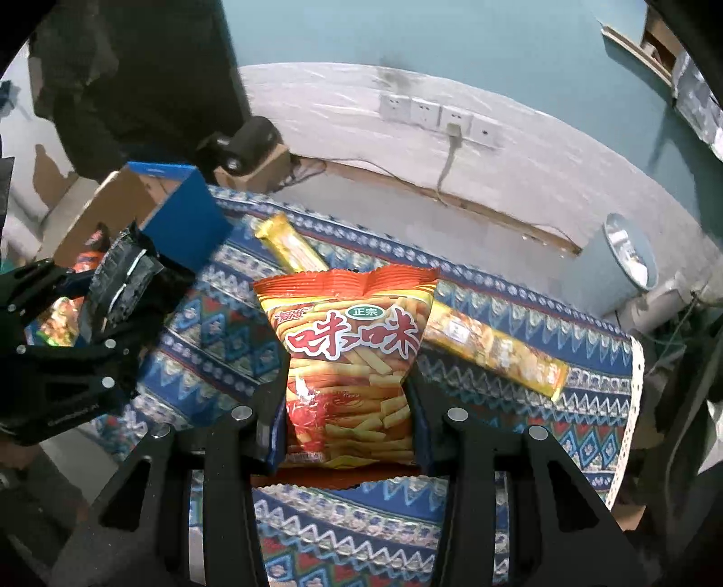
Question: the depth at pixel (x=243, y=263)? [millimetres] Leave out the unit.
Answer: 317

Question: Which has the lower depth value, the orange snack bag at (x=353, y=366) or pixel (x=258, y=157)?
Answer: orange snack bag at (x=353, y=366)

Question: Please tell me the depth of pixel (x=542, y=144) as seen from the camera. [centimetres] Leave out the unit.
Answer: 52.4

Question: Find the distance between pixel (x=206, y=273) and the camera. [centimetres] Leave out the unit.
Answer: 30.7

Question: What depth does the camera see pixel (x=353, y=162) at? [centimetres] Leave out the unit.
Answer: 88.6

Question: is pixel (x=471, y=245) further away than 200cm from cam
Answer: No

